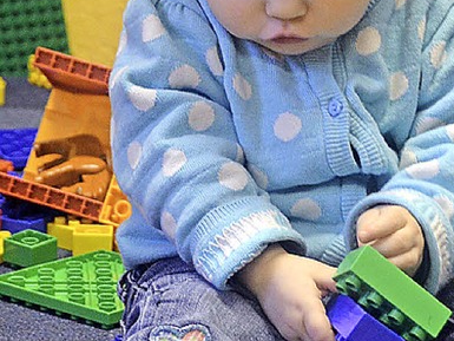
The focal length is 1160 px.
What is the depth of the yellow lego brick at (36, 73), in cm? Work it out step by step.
Edges: (30, 55), (48, 90)
True span: about 6.4 cm
Span in pixels = sqrt((48 - 30)^2 + (90 - 55)^2) = 39 px
Distance from the camera = focal length * true span / span in pixels = 1160 * 6.4 / 39 = 190.4 cm
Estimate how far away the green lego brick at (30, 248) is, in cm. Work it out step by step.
Edges: (2, 256), (58, 246)
True span: about 5.4 cm
Span in pixels = sqrt((58 - 2)^2 + (256 - 246)^2) = 57 px
Distance from the camera = focal length * true span / span in pixels = 1160 * 5.4 / 57 = 109.9 cm
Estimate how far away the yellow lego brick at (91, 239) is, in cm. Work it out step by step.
Edges: (71, 239), (113, 239)
True span: about 4.2 cm
Span in pixels = 113 - 71 = 42 px
Distance from the camera = focal length * true span / span in pixels = 1160 * 4.2 / 42 = 116.0 cm
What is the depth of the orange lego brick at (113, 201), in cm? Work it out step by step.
Edges: (114, 177), (99, 222)
True span: about 4.9 cm
Span in pixels = sqrt((114 - 99)^2 + (222 - 177)^2) = 47 px
Distance from the camera = focal length * true span / span in pixels = 1160 * 4.9 / 47 = 120.9 cm
